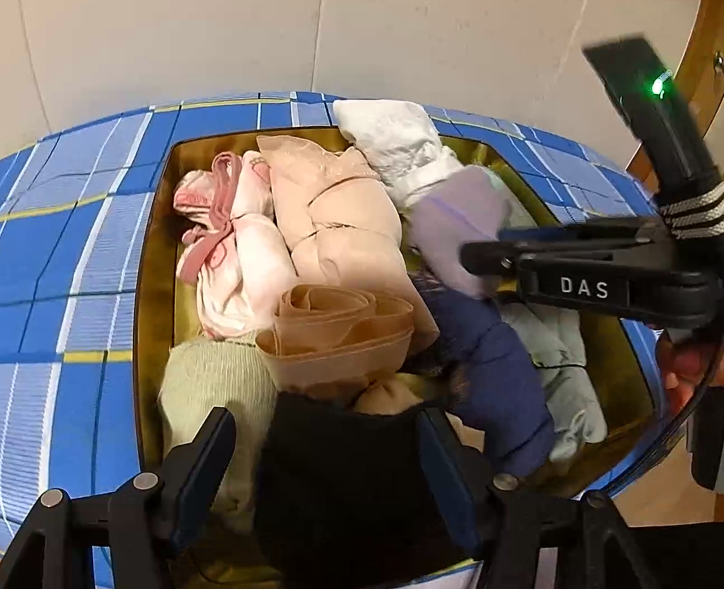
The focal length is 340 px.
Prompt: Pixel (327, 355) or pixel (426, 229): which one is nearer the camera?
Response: pixel (327, 355)

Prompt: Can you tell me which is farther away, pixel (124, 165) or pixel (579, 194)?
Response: pixel (579, 194)

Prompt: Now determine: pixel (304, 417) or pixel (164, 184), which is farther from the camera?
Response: pixel (164, 184)

